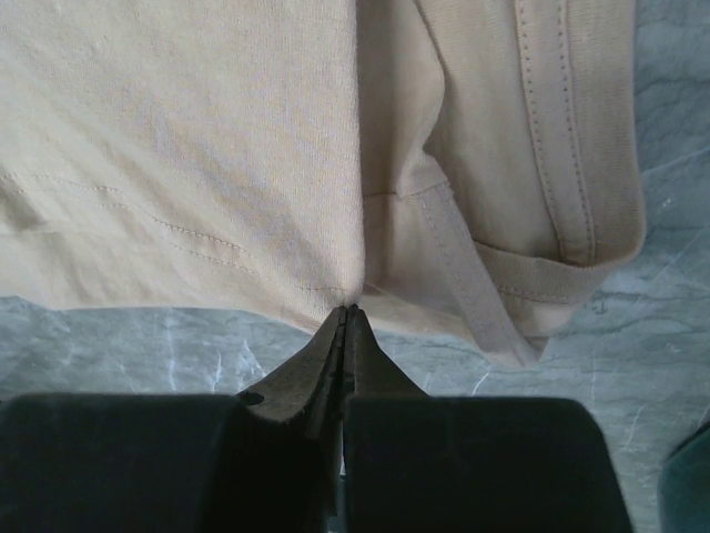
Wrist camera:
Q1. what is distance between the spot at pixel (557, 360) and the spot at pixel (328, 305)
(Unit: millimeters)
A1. approximately 98 mm

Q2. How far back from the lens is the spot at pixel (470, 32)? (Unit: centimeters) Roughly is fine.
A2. approximately 10 cm

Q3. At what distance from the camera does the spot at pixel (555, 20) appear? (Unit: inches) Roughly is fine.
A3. approximately 4 in

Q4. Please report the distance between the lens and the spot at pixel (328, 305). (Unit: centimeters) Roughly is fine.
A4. approximately 15 cm

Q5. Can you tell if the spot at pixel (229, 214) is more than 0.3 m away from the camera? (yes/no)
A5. no

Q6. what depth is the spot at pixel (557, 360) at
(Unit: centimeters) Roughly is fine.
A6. approximately 18 cm

